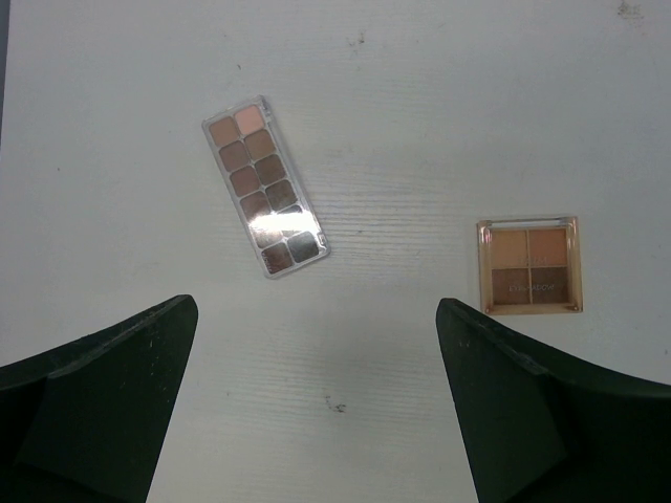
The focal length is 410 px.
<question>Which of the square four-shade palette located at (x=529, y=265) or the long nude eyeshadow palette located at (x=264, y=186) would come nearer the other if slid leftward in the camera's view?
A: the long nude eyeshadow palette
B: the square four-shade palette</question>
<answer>B: the square four-shade palette</answer>
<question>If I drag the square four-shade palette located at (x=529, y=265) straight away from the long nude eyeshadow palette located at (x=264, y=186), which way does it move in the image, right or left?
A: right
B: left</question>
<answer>A: right</answer>
